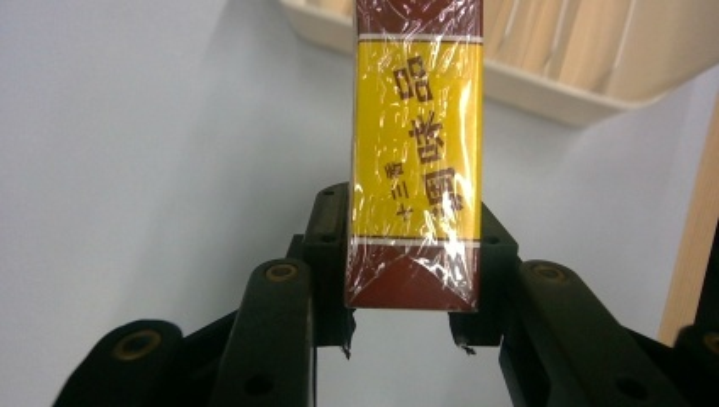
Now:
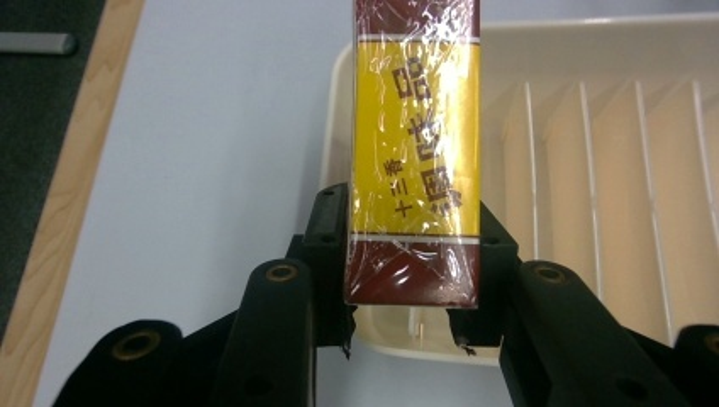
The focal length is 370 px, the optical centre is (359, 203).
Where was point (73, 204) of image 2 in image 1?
out of view
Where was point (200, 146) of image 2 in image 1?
out of view
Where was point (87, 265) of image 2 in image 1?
out of view
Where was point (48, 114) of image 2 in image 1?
out of view
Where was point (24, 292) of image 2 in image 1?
out of view
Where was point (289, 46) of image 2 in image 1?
out of view
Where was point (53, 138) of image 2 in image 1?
out of view
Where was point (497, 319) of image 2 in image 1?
on the gripper
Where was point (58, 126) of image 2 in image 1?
out of view
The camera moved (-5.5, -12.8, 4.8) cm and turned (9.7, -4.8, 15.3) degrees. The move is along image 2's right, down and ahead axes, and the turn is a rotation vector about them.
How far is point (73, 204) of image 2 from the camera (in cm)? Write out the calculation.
In image 1: out of view, so can't triangulate
Depth by eye ≈ 30.0 cm
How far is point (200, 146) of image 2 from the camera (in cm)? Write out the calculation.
In image 1: out of view, so can't triangulate
Depth by eye ≈ 27.9 cm
